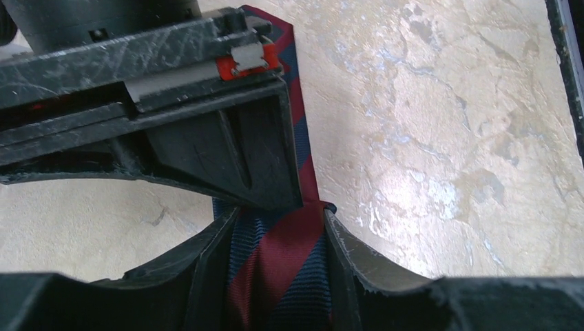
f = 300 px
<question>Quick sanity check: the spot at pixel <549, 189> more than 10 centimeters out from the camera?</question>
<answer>yes</answer>
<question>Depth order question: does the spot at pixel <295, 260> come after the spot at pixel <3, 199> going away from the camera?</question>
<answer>no</answer>
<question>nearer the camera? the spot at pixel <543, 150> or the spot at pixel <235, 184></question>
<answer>spot at pixel <235, 184></answer>
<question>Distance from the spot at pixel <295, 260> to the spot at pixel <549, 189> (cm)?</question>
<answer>16</answer>
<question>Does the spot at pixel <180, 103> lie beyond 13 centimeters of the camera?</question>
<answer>no</answer>
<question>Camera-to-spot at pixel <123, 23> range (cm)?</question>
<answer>9</answer>
